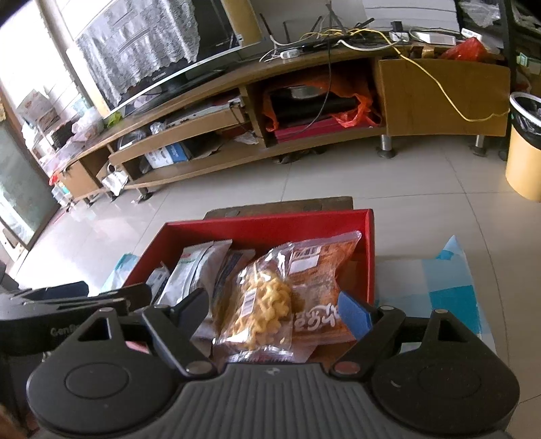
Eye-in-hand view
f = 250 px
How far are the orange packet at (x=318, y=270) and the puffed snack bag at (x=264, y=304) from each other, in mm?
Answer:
62
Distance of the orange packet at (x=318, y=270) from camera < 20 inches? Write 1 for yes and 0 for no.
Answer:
1
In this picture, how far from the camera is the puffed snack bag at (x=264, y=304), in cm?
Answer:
21.1
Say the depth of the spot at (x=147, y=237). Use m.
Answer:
0.940
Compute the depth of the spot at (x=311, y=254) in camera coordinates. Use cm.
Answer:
26.7
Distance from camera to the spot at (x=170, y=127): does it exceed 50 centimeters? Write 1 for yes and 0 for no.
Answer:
1
